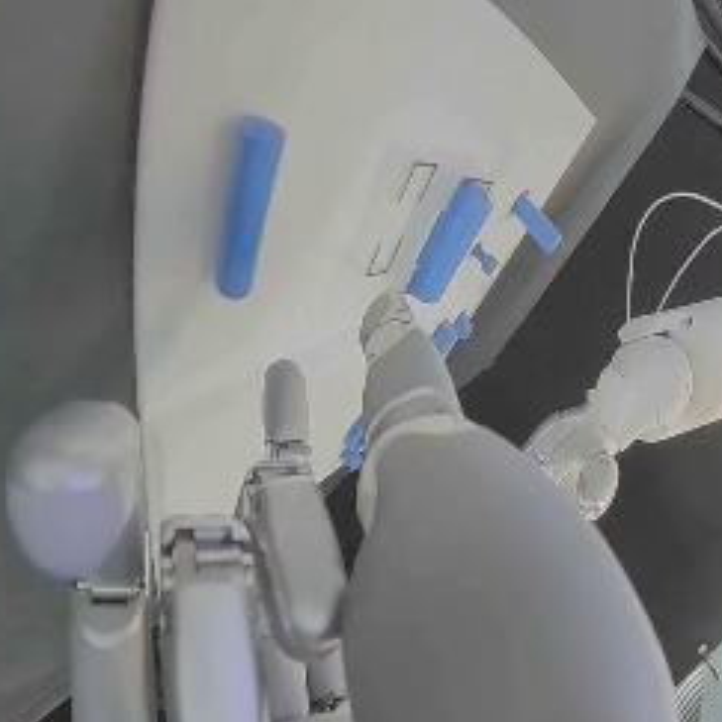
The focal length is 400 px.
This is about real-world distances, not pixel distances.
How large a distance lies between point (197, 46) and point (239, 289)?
0.216 feet

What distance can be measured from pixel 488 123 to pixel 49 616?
359 millimetres

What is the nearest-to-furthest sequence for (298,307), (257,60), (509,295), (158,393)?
(257,60)
(158,393)
(298,307)
(509,295)

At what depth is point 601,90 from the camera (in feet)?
0.972

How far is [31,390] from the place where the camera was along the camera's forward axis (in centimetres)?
11.3

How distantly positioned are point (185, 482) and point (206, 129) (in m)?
0.171

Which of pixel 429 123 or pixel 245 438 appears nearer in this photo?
pixel 429 123

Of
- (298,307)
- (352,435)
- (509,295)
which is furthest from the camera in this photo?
(509,295)

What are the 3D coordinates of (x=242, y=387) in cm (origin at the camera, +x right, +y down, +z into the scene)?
(-6.3, 1.0, 21.0)

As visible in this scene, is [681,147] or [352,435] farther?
[681,147]

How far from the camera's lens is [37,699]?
0.749ft

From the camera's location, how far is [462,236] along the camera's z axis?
0.703 feet

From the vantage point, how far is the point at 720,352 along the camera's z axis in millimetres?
323

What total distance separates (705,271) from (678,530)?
23.46 inches

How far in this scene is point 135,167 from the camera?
104 millimetres

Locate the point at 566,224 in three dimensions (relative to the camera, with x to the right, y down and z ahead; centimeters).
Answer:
(28.5, -16.6, 52.9)

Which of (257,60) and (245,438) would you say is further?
(245,438)

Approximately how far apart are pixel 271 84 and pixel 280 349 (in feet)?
0.389

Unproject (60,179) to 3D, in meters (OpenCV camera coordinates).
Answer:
(-0.077, -0.042, 0.088)

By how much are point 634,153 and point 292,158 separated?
2.191 feet

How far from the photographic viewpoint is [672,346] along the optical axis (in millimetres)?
334

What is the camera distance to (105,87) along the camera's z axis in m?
0.083

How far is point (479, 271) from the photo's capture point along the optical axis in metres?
0.367
